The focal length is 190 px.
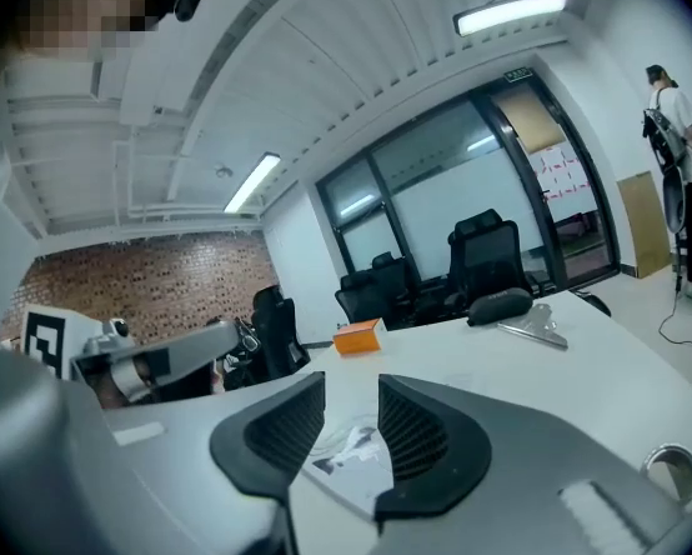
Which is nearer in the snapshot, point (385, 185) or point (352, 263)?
point (385, 185)

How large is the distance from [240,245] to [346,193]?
1.99 m

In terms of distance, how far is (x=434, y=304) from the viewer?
66.42 inches

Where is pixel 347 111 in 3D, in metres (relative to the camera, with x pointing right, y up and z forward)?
(0.009, 2.048, 1.889)

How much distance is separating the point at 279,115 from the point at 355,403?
2.52 meters

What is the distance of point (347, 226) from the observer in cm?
280.6

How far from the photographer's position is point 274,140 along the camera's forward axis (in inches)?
77.70

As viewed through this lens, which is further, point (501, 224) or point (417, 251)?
point (417, 251)

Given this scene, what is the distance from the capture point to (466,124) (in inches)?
65.45

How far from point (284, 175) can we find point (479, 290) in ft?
9.98

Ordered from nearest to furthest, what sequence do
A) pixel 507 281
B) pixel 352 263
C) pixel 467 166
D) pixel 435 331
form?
1. pixel 435 331
2. pixel 507 281
3. pixel 467 166
4. pixel 352 263

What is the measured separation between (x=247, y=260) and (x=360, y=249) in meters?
1.92

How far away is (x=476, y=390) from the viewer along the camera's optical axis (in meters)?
0.23

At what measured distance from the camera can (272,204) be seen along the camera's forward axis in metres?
3.13

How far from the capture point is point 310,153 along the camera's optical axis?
7.895 feet

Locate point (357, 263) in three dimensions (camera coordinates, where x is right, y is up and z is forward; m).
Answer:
(0.179, 0.219, 2.824)

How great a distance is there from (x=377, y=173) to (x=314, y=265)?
1.62 m

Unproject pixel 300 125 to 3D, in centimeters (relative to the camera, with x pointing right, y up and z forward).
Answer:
(-56.3, 184.0, 189.7)

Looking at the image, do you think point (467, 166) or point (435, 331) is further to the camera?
point (467, 166)

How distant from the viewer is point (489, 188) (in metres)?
1.71

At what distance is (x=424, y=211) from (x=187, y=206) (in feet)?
10.26

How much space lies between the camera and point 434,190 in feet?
6.79

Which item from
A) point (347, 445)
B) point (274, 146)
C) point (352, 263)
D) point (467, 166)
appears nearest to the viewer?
point (347, 445)
